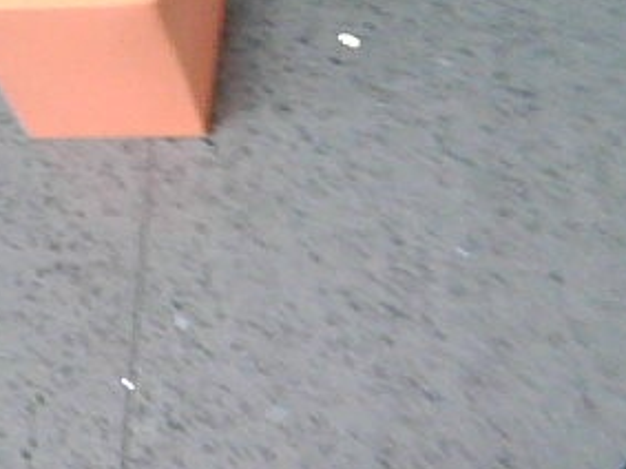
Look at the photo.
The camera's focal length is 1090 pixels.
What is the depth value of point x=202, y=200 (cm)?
33.6 cm

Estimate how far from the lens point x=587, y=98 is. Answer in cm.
34.2 cm

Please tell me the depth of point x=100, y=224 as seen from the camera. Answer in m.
0.335 m

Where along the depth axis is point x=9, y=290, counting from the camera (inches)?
12.8 in

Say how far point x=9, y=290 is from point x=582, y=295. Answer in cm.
16.7 cm

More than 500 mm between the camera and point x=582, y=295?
No

